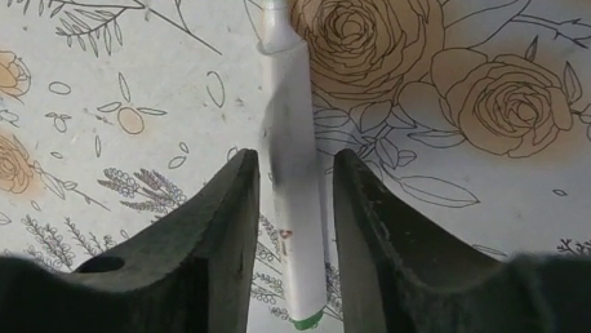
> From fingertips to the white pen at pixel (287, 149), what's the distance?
0.006 metres
